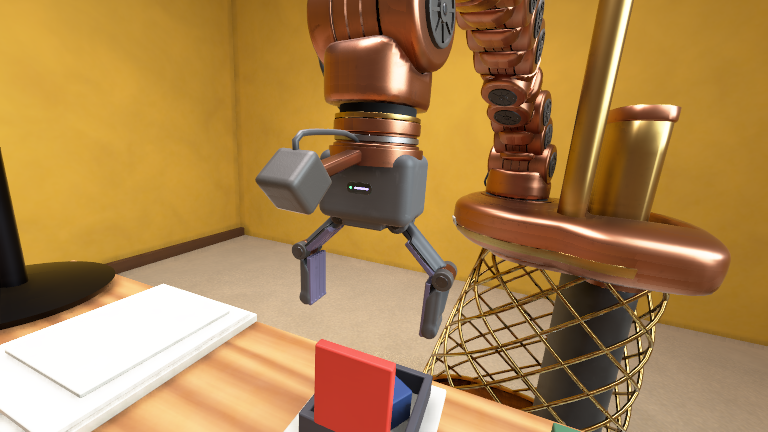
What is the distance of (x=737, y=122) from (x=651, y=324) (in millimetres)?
2129

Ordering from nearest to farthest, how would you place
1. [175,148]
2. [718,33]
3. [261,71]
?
[718,33] < [175,148] < [261,71]

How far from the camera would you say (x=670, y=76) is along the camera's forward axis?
1.884m

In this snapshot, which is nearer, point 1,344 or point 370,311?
point 1,344

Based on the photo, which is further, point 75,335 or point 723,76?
point 723,76

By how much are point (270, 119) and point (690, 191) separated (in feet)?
11.188

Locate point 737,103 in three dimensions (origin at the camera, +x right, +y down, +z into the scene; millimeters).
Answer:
(2105, -670, 1797)

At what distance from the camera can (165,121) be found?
8.374ft

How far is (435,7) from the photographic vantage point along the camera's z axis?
17.5cm

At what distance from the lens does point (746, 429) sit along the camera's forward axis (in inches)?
51.59

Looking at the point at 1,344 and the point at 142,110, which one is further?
the point at 142,110

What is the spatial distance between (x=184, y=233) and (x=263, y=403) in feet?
9.933

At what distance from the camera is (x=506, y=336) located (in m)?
1.863

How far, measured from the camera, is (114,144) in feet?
7.362

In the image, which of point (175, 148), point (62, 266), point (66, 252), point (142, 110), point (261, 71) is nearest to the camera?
point (62, 266)

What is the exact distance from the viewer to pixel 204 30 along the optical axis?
2752 millimetres

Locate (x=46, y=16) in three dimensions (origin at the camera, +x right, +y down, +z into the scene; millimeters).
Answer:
(-2051, -1212, 1834)

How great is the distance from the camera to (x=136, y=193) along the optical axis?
2426 mm

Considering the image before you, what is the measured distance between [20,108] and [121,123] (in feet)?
1.685

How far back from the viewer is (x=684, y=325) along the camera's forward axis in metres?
2.093

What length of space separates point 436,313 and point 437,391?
0.558ft

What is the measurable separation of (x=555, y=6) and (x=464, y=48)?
2.025 ft

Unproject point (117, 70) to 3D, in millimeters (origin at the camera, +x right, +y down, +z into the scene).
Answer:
(-1940, -1059, 2197)
